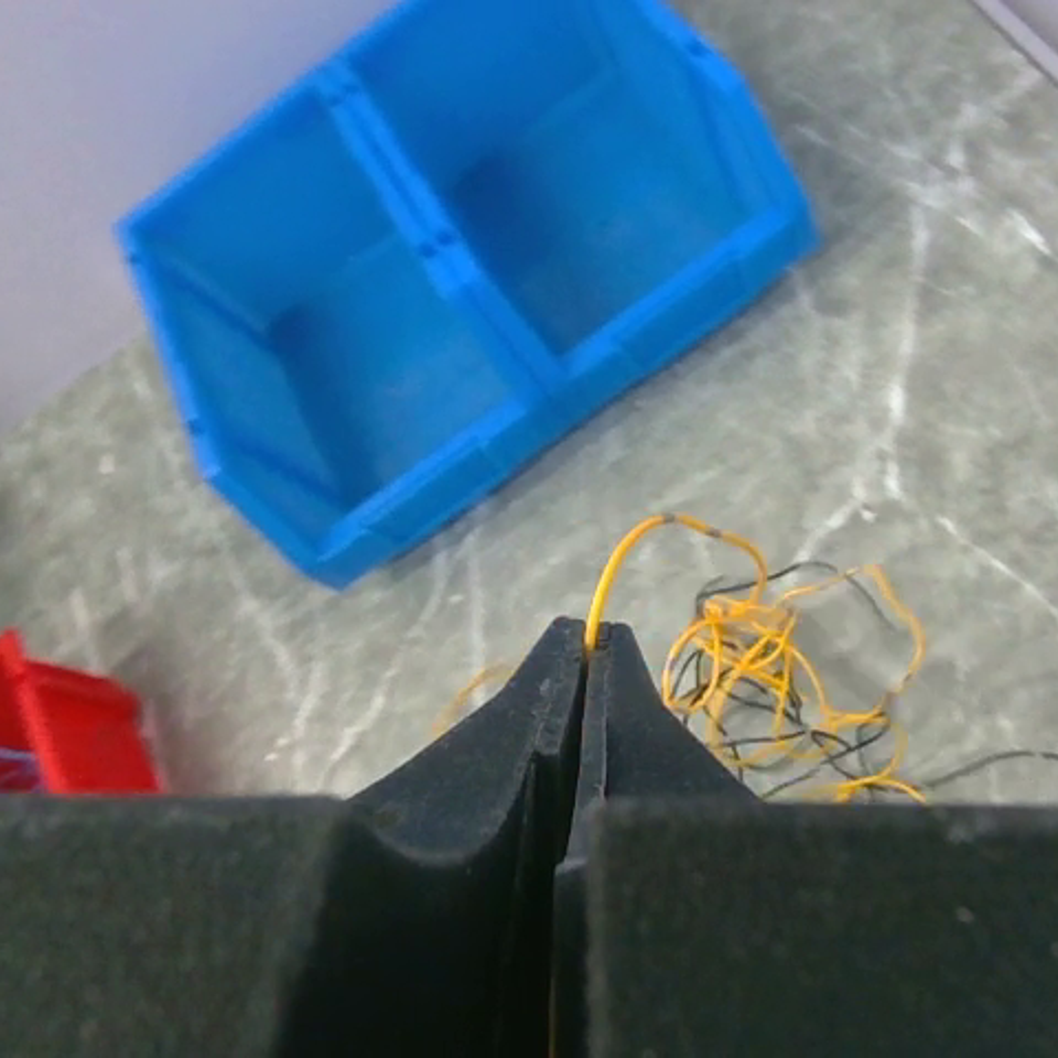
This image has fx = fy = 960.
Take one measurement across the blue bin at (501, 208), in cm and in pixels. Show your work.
Actual span ≈ 30.0 cm
Edge pixels: (189, 434), (712, 55)
Span in pixels = √((712 - 189)² + (434 - 55)²) = 646 px
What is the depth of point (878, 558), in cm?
43.3
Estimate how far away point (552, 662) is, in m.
0.122
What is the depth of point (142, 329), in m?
0.672
